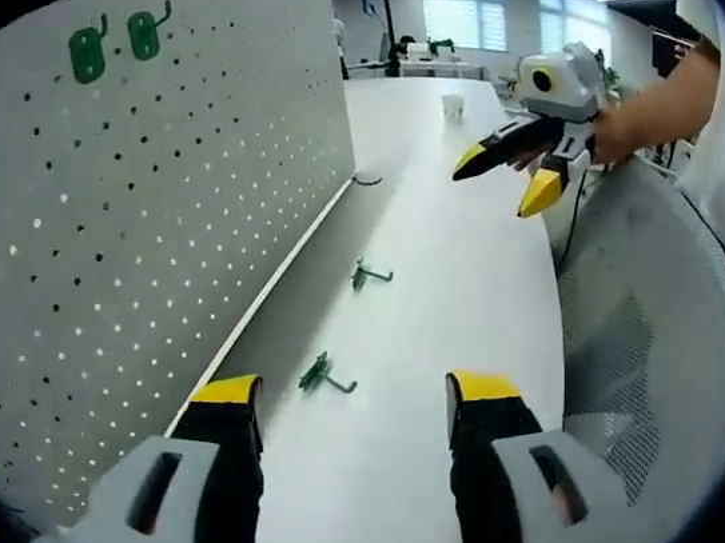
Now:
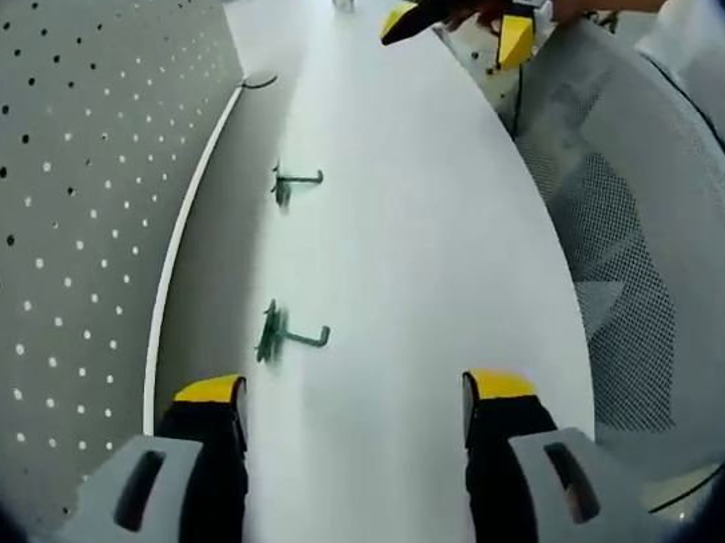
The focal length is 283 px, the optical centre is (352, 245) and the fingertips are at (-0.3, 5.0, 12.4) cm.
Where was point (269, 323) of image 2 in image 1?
[317, 365]
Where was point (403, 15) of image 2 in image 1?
[474, 156]
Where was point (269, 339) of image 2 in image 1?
[313, 375]
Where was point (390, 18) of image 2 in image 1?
[464, 156]
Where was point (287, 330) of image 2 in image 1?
[328, 374]
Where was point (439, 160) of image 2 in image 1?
[485, 282]
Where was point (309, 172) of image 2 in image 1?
[383, 271]
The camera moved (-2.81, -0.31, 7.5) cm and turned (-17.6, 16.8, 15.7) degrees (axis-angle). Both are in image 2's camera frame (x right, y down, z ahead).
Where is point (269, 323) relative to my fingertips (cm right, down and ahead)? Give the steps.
Match in image 1: (317, 365)
Lens distortion: too large to triangulate
Depth by eye ≈ 17.7 cm
Right of the camera ≈ -5.5 cm
Down from the camera ≈ 5.2 cm
From the fingertips = (right, down, depth) - fingertips = (-5.5, 5.2, 17.7) - (-0.3, 5.0, 12.4) = (-5.2, 0.2, 5.3) cm
Is that point where the fingertips would close? no
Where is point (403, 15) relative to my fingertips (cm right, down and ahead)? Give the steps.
Match in image 1: (474, 156)
Lens distortion: large, but it has little effect on this depth
With the camera's turn undone = (474, 156) rotated by (17.6, -16.8, -15.7) degrees = (354, 35)
Parallax in x = 354 - 403 = -49 px
Pixels from centre = 354 - 352 = 2 px
Depth = (focal length × move right - pixels from centre × move ahead) / parallax = (283 × (-2.81) - 2 × 7.5) / (-49) = (-795.23 - 15) / (-49) = -810.23 / (-49) = 16.5 cm
Right of the camera ≈ 4.1 cm
Down from the camera ≈ -18.1 cm
From the fingertips = (right, down, depth) - fingertips = (4.1, -18.1, 16.5) - (-0.3, 5.0, 12.4) = (4.4, -23.1, 4.1) cm
Is that point where the fingertips would close? no
